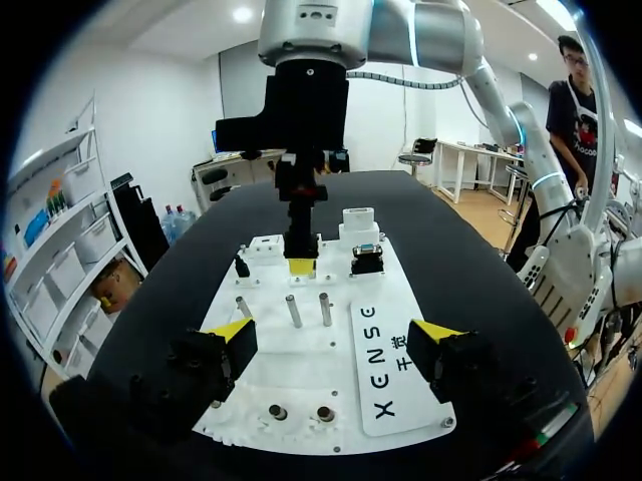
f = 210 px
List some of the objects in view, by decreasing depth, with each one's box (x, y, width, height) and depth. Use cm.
- white desk: [435, 141, 87, 64]; 196.4 cm
- black office chair: [398, 138, 39, 40]; 187.4 cm
- white connector block: [339, 207, 41, 43]; 30.6 cm
- black connector: [235, 255, 15, 24]; 25.3 cm
- metal peg: [285, 295, 18, 34]; 19.4 cm
- metal peg: [319, 293, 13, 34]; 18.0 cm
- white assembly board: [194, 239, 262, 216]; 15.8 cm
- metal peg: [269, 405, 19, 16]; 9.5 cm

